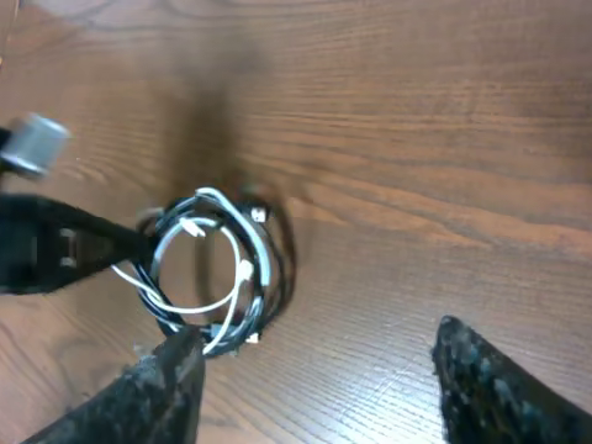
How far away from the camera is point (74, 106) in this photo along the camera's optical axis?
0.60 metres

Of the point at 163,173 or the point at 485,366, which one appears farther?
the point at 163,173

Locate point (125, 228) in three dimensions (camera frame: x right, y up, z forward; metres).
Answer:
(-0.139, -0.005, 0.330)

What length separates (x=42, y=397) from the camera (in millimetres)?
506

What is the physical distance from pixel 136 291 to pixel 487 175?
366mm

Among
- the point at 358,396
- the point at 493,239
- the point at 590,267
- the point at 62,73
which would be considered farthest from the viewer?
the point at 62,73

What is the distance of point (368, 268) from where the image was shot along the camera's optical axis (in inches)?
11.55

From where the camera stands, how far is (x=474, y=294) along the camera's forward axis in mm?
249

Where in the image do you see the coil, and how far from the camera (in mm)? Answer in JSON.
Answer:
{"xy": [212, 271], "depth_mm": 380}

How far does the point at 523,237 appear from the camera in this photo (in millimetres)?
239

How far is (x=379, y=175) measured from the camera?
302 mm

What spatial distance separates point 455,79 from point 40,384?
585 mm

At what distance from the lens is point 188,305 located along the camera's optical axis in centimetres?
39.0

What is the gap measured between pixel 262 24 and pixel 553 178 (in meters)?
0.31

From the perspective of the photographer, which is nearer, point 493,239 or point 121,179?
point 493,239

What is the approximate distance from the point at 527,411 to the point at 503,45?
0.914ft

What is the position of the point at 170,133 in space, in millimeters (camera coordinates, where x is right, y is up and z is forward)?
(-141, 100, 459)

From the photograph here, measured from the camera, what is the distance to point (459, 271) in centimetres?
25.7
